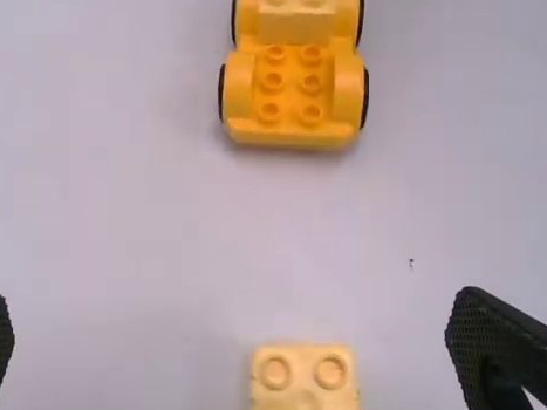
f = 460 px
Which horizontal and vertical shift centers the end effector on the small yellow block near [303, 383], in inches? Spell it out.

right: one inch; down: two inches

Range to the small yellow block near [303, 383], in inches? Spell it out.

five inches

